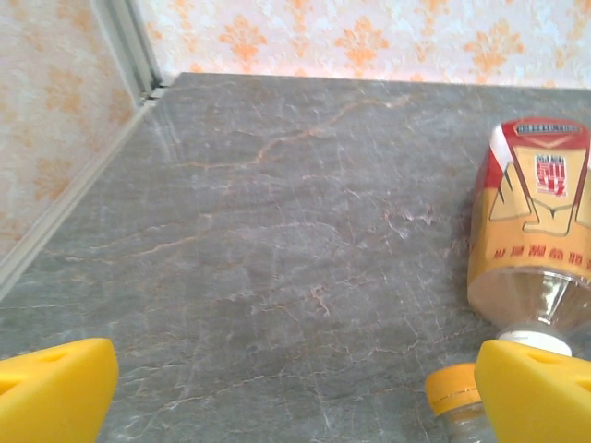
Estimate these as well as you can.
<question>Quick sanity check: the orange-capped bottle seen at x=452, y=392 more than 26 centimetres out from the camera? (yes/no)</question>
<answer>No</answer>
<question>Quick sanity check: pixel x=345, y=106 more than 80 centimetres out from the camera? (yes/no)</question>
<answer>No</answer>
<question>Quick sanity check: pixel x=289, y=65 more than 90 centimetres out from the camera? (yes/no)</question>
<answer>No</answer>
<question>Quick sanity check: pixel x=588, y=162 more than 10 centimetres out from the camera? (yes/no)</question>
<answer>Yes</answer>
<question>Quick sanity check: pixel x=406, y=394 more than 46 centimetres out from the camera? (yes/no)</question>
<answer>No</answer>
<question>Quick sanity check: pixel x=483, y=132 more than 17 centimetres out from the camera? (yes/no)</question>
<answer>Yes</answer>
